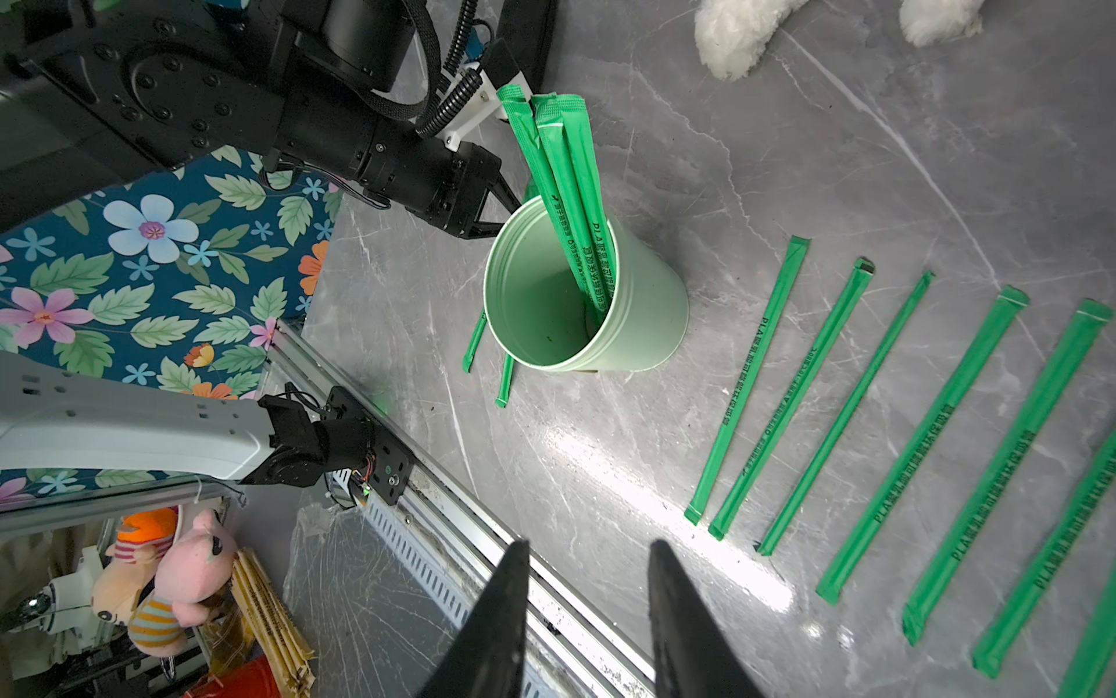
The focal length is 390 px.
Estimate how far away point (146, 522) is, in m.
0.703
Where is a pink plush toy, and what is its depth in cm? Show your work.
Location: (195, 568)
Endpoints: (157, 570), (207, 597)
Span in the image = sqrt((207 - 157)^2 + (597 - 570)^2) = 57 px
True span: about 8.7 cm
Distance from the camera = focal length * true span / span in the image = 390 * 8.7 / 57 = 59.5 cm
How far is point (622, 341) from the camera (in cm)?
25.3
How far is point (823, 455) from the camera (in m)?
0.292
